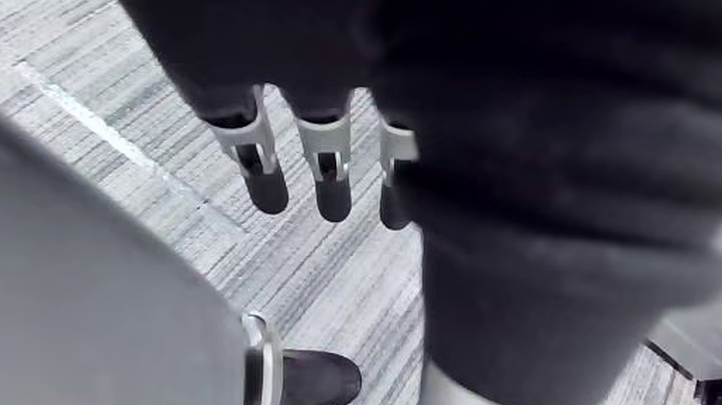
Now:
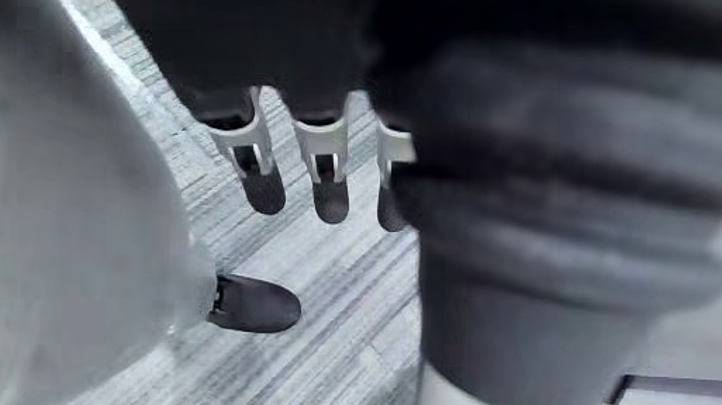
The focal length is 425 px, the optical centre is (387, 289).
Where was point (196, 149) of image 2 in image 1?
[222, 220]
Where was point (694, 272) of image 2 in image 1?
on the gripper
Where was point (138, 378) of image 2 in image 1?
out of view
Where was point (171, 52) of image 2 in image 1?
on the gripper
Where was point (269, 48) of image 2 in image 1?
on the gripper
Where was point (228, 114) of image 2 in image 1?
on the gripper
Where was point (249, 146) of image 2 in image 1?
on the gripper
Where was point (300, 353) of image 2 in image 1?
out of view
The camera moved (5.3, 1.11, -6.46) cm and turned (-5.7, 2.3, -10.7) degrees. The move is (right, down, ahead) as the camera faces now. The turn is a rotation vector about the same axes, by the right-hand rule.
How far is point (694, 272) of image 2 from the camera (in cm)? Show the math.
Match in image 1: it moves with the camera, so can't triangulate
Estimated depth ≈ 5.0 cm
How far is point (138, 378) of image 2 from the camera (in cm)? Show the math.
Match in image 1: out of view, so can't triangulate
Estimated depth ≈ 50.3 cm
